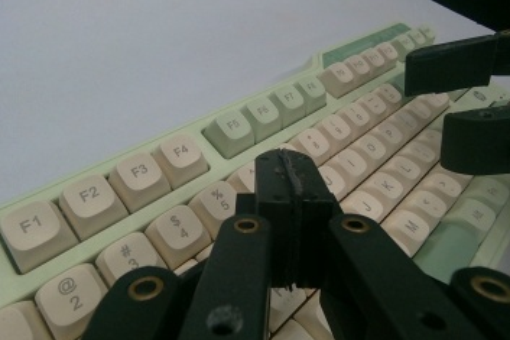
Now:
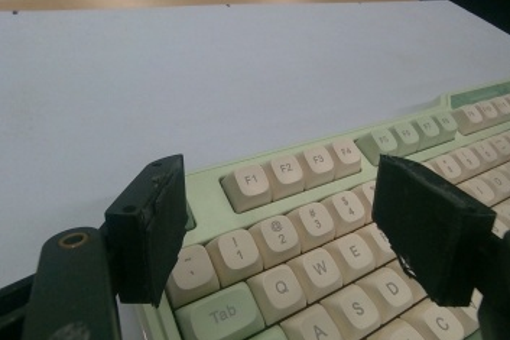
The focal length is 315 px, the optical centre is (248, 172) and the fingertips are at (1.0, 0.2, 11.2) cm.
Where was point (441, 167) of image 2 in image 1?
[305, 145]
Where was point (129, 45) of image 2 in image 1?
out of view
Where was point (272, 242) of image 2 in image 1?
[57, 311]
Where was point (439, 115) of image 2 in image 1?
[304, 80]
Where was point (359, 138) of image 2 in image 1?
[206, 126]
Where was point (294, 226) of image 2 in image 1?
[100, 274]
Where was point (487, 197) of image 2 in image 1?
[359, 169]
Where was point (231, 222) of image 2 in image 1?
[11, 290]
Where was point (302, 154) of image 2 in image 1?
[115, 169]
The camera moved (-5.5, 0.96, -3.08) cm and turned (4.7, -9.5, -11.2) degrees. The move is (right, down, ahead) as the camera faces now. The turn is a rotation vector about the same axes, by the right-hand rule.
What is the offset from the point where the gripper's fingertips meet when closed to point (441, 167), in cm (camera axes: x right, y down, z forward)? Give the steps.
Same point in image 1: (305, 145)
Lens distortion: small
With the camera's turn undone = (305, 145) rotated by (-4.7, 9.5, 11.2) degrees = (362, 187)
Disparity in x = 362 − 441 = -79 px
Pixels from centre = 362 − 248 = 114 px
Depth = (focal length × move right − pixels from centre × move ahead) ÷ disparity = (315 × (-5.5) − 114 × (-3.08)) ÷ (-79) = (-1732.5 − (-351.12)) ÷ (-79) = -1381.38 ÷ (-79) = 17.5 cm
Right of the camera = (x − centre x) × depth ÷ focal length = (441 − 248) × 17.5 ÷ 315 = 10.7 cm
Down from the camera = (y − centre y) × depth ÷ focal length = (167 − 172) × 17.5 ÷ 315 = -0.3 cm
From the fingertips = (right, down, depth) − fingertips = (10.7, -0.3, 17.5) − (1.0, 0.2, 11.2) = (9.7, -0.5, 6.3) cm
Between the fingers? no
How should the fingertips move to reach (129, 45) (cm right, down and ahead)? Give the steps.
Same point in image 1: out of view, so can't triangulate
Estimated depth ≈ 25.7 cm
Right of the camera = (x − centre x) × depth ÷ focal length = (129 − 248) × 25.7 ÷ 315 = -9.7 cm
Down from the camera = (y − centre y) × depth ÷ focal length = (45 − 172) × 25.7 ÷ 315 = -10.4 cm
From the fingertips = (right, down, depth) − fingertips = (-9.7, -10.4, 25.7) − (1.0, 0.2, 11.2) = (-10.7, -10.6, 14.5) cm
Between the fingers? no
